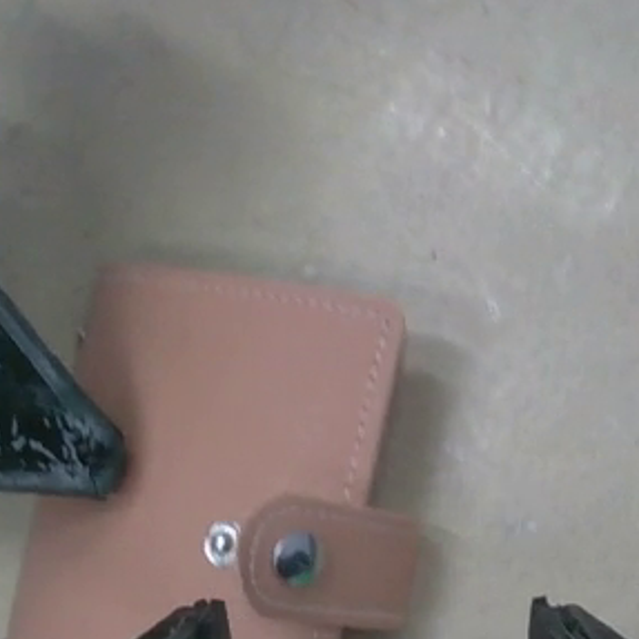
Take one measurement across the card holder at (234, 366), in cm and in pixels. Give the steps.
Actual size ≈ 8.1 cm
Edges: (46, 498), (408, 594)
Size in the image = √((408 − 46)² + (594 − 498)²) = 375 px
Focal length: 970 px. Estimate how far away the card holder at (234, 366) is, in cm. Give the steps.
Distance = focal length × actual size ÷ size in the image = 970 × 8.1 ÷ 375 = 21.0 cm
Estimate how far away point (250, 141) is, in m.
0.225
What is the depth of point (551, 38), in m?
0.209
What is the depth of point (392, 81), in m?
0.218
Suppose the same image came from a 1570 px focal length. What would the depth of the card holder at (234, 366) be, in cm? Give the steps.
Distance = focal length × actual size ÷ size in the image = 1570 × 8.1 ÷ 375 = 33.9 cm
